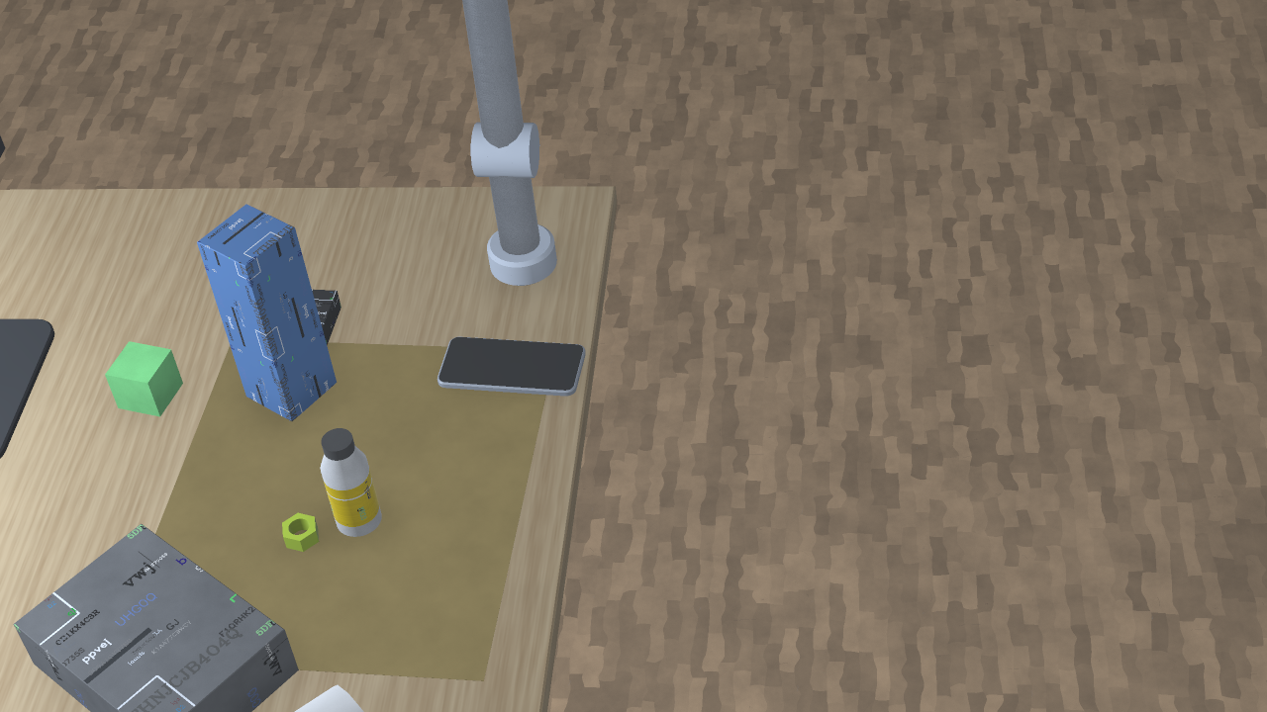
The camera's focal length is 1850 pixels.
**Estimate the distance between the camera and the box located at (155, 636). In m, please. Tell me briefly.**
The box located at (155, 636) sits about 1.66 meters away.

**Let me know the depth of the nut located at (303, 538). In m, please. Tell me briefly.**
The depth is 1.80 meters.

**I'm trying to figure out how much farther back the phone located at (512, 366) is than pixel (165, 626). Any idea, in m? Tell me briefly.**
I'd say 0.28 meters.

